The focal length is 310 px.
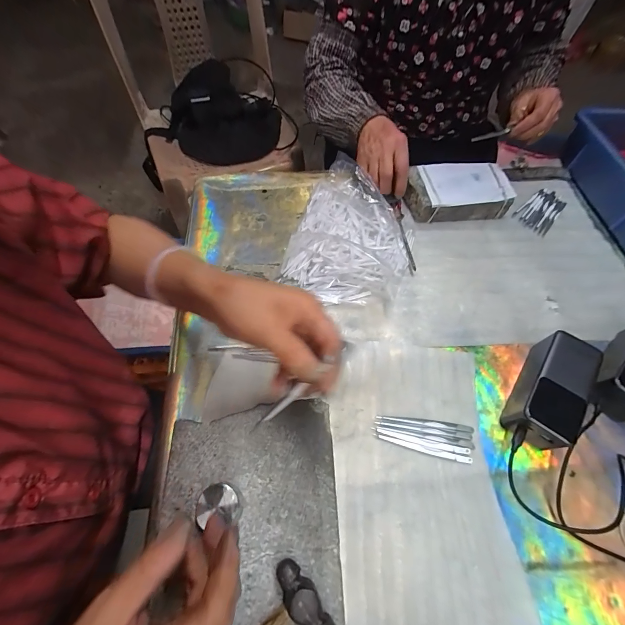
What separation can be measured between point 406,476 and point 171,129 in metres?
0.981

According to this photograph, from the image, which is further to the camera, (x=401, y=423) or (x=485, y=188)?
(x=485, y=188)

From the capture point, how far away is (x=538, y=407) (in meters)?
0.367

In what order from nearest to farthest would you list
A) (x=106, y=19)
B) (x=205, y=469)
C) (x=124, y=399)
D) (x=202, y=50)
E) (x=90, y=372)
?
(x=205, y=469), (x=90, y=372), (x=124, y=399), (x=106, y=19), (x=202, y=50)

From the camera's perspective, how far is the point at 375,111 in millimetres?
493

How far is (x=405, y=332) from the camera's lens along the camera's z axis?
411 mm

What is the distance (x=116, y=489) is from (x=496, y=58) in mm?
884

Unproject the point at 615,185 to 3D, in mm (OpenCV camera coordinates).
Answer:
(489, -205, 494)

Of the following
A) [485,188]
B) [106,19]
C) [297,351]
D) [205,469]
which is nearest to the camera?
[297,351]

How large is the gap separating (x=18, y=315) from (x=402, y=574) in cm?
40.0

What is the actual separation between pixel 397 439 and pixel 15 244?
389mm

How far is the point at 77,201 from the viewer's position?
0.283 metres

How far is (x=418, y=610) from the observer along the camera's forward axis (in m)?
0.273

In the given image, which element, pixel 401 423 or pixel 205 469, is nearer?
pixel 205 469

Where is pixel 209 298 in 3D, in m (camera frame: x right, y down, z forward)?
(-0.081, -0.011, 0.242)

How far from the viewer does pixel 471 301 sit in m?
0.441

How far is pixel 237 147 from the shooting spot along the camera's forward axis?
0.836 meters

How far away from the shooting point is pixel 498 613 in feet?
0.869

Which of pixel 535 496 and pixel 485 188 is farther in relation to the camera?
pixel 485 188

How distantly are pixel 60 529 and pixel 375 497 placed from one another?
268 mm

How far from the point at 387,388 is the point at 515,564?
0.644 ft

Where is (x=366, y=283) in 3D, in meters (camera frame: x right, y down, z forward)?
(0.074, -0.039, 0.422)

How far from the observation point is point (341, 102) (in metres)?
0.527
